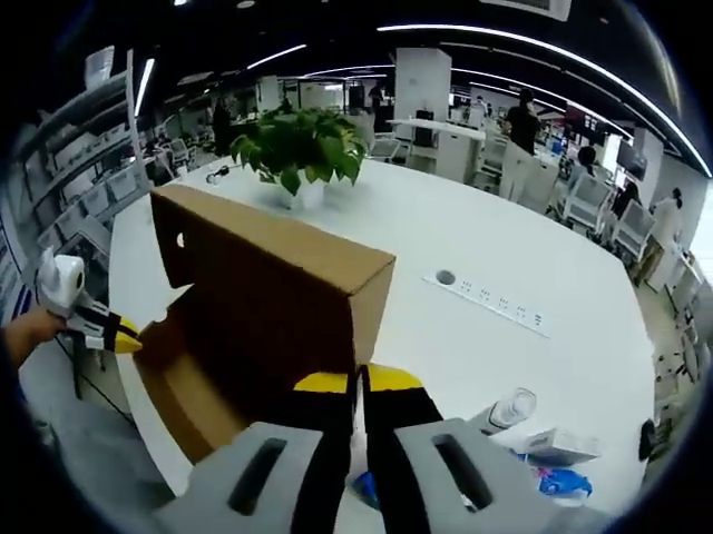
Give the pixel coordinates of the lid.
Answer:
(267, 267)

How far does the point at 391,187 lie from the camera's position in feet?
2.586

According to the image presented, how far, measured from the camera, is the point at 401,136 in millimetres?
4114

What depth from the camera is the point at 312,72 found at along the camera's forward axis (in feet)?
15.325

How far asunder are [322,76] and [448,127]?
4.270 metres

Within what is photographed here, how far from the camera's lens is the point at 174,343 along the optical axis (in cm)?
26.5

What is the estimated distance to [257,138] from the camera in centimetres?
48.6

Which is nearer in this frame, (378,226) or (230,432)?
(230,432)

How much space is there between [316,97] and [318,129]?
6220 mm

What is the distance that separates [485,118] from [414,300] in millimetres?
5367

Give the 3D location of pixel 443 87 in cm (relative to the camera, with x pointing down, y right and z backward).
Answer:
(-389.6, 190.4, -385.9)

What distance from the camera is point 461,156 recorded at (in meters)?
2.524

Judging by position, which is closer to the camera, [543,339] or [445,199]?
[543,339]

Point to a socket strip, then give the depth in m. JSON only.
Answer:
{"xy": [490, 299], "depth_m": 0.392}

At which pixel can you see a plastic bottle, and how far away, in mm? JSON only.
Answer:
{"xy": [508, 411], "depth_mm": 149}

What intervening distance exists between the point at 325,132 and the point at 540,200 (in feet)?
8.724

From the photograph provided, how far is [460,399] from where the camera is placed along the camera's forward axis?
0.839 ft

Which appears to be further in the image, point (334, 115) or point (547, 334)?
point (334, 115)

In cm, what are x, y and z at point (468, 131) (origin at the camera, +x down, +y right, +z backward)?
(-183.5, 154.1, -264.2)

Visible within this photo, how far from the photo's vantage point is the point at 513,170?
2001 millimetres
